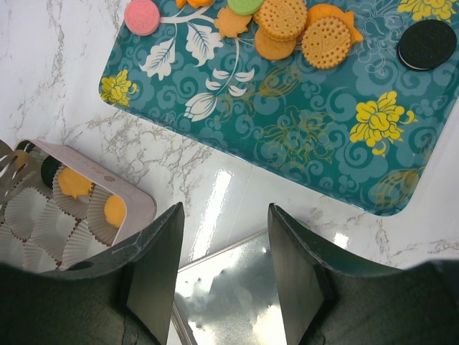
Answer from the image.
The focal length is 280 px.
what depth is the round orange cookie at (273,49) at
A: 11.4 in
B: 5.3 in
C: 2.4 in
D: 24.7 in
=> A
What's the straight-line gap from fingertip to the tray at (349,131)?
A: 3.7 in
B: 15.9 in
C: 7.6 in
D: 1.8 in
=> C
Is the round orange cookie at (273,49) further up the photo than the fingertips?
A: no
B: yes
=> B
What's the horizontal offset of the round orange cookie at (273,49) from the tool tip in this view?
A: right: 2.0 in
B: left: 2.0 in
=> A
